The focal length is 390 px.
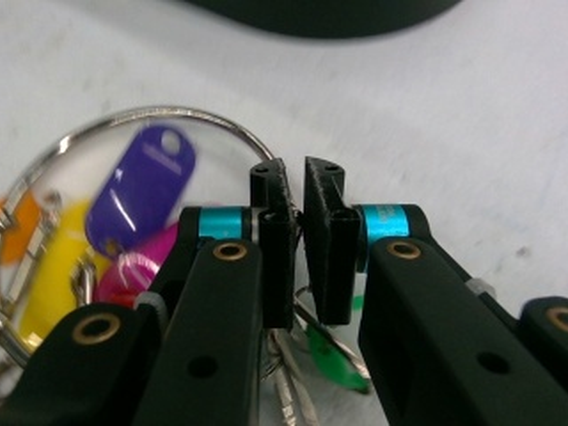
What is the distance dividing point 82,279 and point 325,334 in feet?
0.236

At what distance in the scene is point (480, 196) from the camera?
0.126 meters

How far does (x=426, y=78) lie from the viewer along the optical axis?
14.5 centimetres

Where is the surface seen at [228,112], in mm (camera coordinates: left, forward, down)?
(20, 139, -36)

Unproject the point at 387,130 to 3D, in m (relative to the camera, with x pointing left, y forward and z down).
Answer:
(-0.036, 0.136, -0.029)

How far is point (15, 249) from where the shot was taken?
0.116 m

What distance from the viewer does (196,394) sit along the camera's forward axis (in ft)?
0.148

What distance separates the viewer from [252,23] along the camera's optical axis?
0.151 meters

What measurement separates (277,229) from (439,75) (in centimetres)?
10.3

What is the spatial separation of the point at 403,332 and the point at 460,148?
90 mm

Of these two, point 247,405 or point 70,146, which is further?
point 70,146

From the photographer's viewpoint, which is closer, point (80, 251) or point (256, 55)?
point (80, 251)

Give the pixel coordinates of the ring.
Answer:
(155, 119)

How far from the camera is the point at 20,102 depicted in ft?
0.462

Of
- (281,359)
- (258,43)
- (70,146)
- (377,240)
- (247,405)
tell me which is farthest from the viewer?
(258,43)

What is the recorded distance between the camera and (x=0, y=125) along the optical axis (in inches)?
5.37

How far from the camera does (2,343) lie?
105 millimetres

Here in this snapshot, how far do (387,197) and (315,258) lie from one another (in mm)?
45
